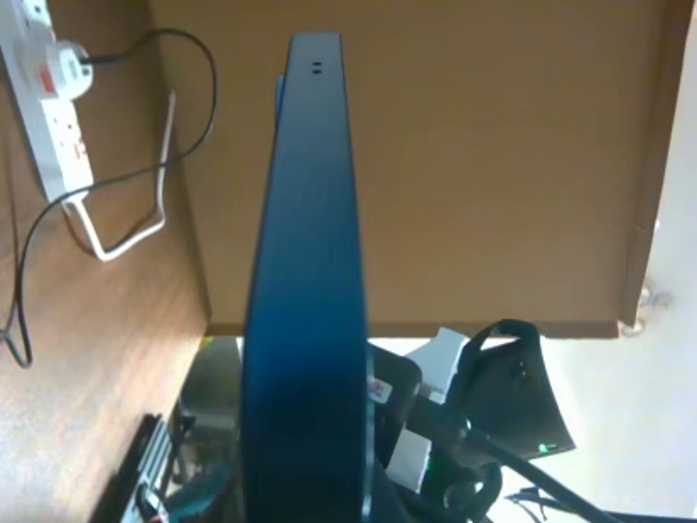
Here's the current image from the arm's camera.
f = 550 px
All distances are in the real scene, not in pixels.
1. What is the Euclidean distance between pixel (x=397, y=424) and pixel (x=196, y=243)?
900 mm
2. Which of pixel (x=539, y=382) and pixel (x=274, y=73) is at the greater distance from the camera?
Pixel (x=274, y=73)
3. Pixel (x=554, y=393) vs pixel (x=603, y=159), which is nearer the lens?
Pixel (x=554, y=393)
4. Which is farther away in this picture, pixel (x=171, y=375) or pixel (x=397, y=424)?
Pixel (x=171, y=375)
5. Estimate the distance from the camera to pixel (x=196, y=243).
1026 mm
